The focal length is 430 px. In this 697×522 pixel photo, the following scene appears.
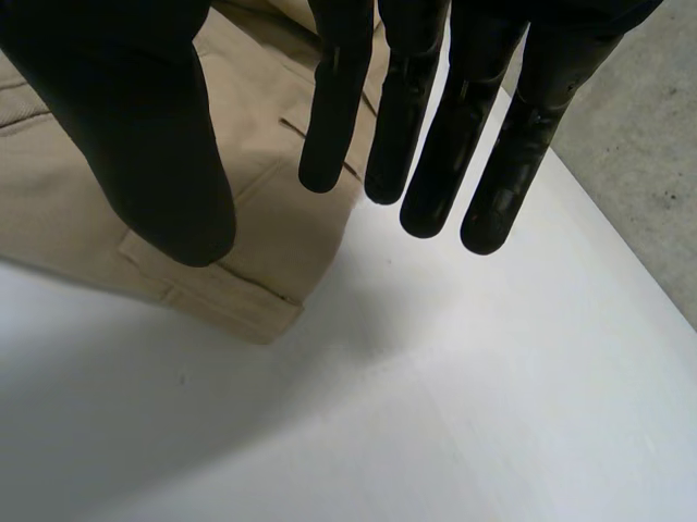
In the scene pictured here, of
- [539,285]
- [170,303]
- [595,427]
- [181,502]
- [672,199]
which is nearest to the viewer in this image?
[181,502]

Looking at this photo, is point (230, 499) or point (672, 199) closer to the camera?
point (230, 499)

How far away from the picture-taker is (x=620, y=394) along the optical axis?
12.17 inches

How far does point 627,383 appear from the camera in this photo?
1.077 ft

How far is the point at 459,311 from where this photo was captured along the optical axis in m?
0.243

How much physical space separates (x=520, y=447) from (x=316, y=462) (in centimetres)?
11.8

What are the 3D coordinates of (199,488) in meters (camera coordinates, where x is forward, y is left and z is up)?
(0.117, 0.040, -0.064)

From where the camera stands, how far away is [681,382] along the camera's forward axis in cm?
40.4

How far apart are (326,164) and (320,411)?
3.47 inches

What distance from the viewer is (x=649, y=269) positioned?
0.583m

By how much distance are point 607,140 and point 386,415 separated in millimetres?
610

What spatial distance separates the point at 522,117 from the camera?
115 mm

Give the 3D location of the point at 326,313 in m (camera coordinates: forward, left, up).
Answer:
(0.181, 0.008, -0.024)

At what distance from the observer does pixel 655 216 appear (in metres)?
0.574

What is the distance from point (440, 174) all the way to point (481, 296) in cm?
15.8

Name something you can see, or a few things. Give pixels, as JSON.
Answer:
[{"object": "cloth", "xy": [267, 164]}]

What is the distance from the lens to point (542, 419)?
233 mm

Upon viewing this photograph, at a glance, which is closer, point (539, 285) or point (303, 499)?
point (303, 499)
